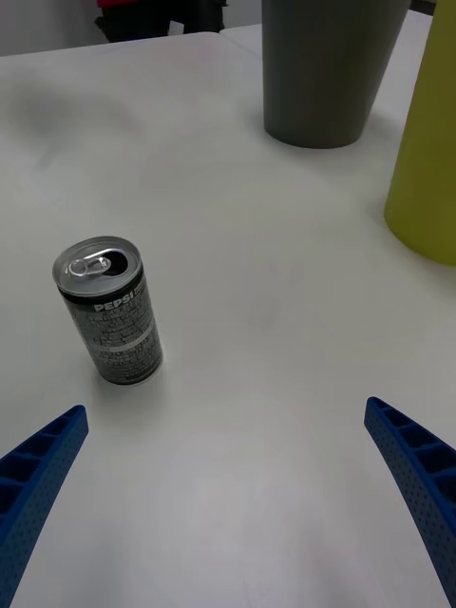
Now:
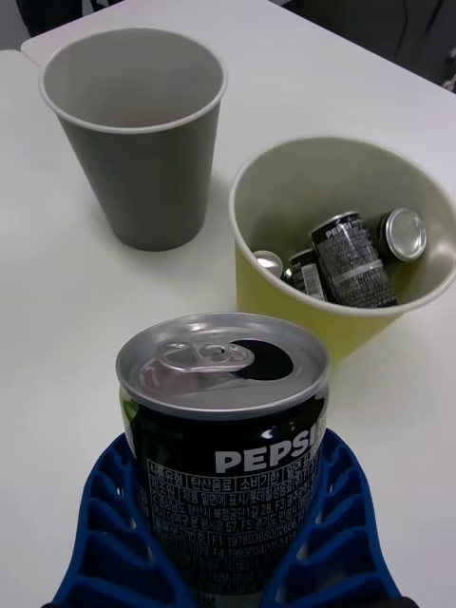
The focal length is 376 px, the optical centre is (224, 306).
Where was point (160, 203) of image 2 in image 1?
[332, 69]
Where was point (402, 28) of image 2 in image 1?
out of view
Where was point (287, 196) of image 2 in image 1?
out of view
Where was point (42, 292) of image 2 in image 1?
[187, 153]
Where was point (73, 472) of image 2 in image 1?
[168, 274]
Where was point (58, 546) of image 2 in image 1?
hidden
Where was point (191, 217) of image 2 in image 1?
[354, 110]
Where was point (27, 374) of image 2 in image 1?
[152, 198]
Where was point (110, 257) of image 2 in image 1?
[258, 144]
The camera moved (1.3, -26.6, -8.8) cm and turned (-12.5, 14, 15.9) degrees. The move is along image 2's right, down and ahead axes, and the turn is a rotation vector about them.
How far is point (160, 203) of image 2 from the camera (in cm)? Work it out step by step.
In image 1: (332, 69)
Lens distortion: small
With the camera's turn undone = (332, 69) rotated by (12.5, -14, -15.9) degrees = (157, -71)
Parallax in y = -71 − 203 = -274 px
Pixels from centre = -71 − 306 = -377 px
Depth = (focal length × move down − pixels from centre × move ahead) ÷ parallax = (376 × (-26.6) − (-377) × (-8.8)) ÷ (-274) = (-10001.6 − 3317.6) ÷ (-274) = -13319.2 ÷ (-274) = 48.6 cm
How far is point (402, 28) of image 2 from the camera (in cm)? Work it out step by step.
In image 1: out of view, so can't triangulate
Estimated depth ≈ 257.3 cm
